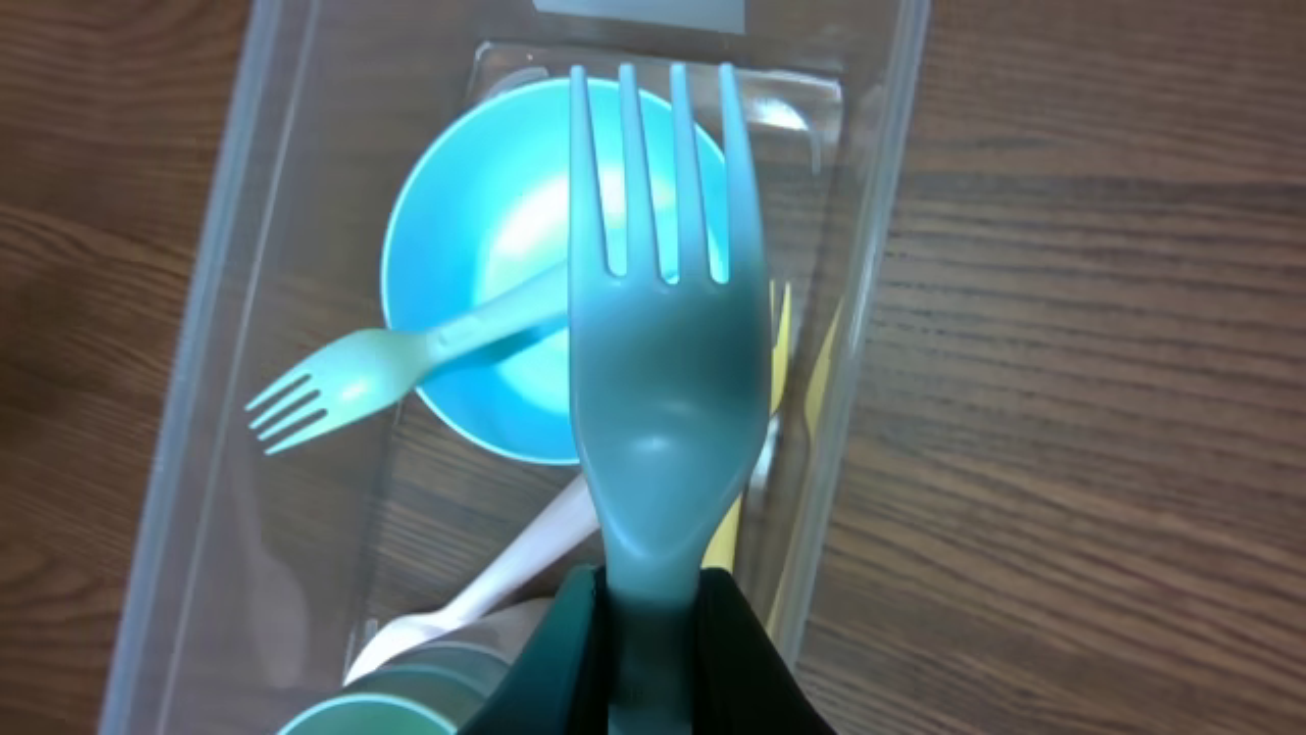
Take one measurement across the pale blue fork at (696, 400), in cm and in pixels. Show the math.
Actual size ≈ 2.7 cm
Endpoints: (572, 400), (766, 400)
Size in the image = 766 − 572 = 194 px
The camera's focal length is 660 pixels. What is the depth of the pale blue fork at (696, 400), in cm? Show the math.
Distance = focal length × actual size / size in the image = 660 × 2.7 / 194 = 9.2 cm
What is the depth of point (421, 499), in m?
0.28
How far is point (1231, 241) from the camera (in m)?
0.23
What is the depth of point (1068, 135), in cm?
23.7
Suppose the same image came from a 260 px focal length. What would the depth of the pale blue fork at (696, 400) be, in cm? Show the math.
Distance = focal length × actual size / size in the image = 260 × 2.7 / 194 = 3.6 cm
